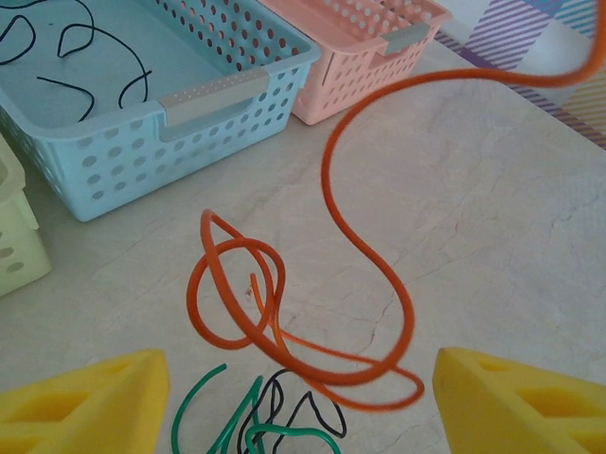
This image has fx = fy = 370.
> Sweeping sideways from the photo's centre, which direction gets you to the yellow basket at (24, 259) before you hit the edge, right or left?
Left.
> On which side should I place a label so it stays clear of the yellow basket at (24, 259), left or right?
Right.
